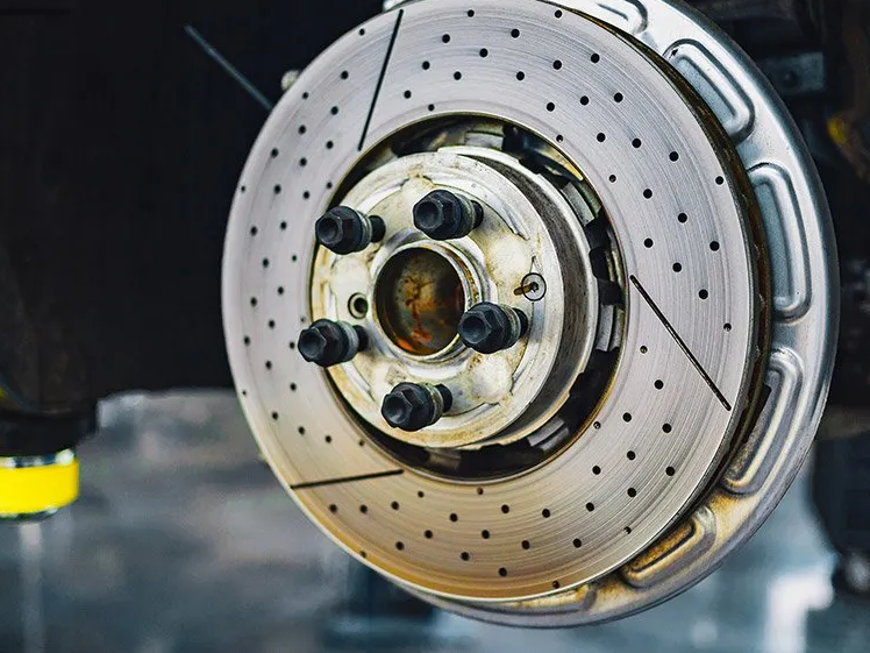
What's the grasp width for the lug bolt seen at 447,214?
0.028 metres.
Find the true width of the black lug bolt head seen at 415,405.
0.027 metres.
how far is the lug bolt seen at 447,214 from the brake disc seen at 571,254 in real life
0.077 metres.
